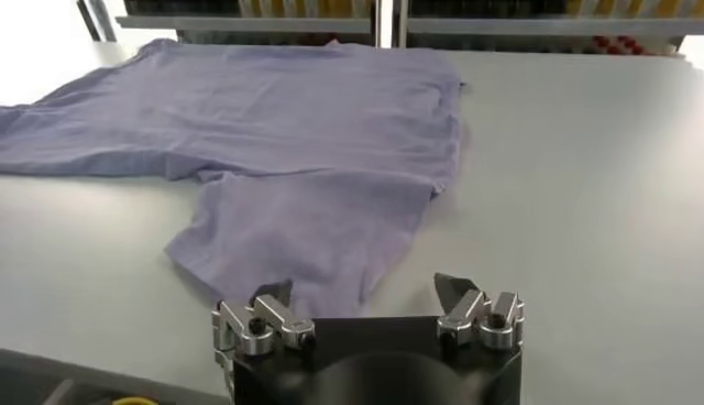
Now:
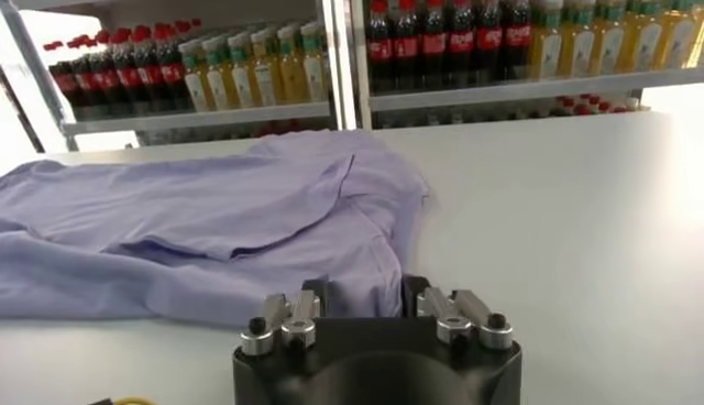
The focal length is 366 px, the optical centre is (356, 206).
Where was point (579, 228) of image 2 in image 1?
[561, 137]
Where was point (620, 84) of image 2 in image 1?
[658, 28]
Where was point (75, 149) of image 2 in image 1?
[113, 43]
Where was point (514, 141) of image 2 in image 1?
[532, 71]
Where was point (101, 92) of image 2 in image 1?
out of view
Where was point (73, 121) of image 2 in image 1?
[124, 14]
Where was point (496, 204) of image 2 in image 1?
[506, 116]
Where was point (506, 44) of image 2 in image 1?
out of view
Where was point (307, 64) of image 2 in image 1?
out of view
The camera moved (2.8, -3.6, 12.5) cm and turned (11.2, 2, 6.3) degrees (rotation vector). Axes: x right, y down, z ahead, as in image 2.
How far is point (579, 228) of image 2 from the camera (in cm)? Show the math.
Same point in image 1: (561, 137)
Lens distortion: small
With the camera's turn undone = (561, 137) rotated by (-11.2, -2, -6.3) degrees = (536, 189)
Shift in x = 536 - 579 = -43 px
Pixels from centre = 536 - 356 = 180 px
Depth = (focal length * move right - pixels from centre * move ahead) / shift = (366 * 2.8 - 180 * 12.5) / (-43) = (1024.8 - 2250) / (-43) = -1225.2 / (-43) = 28.5 cm
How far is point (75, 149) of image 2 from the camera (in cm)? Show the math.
Same point in image 1: (113, 43)
Lens distortion: small
With the camera's turn undone = (113, 43) rotated by (-11.2, -2, -6.3) degrees = (97, 147)
Shift in x = 97 - 75 = 22 px
Pixels from centre = 97 - 356 = -259 px
Depth = (focal length * move right - pixels from centre * move ahead) / shift = (366 * 2.8 - (-259) * 12.5) / 22 = (1024.8 - (-3237.5)) / 22 = 4262.3 / 22 = 193.7 cm
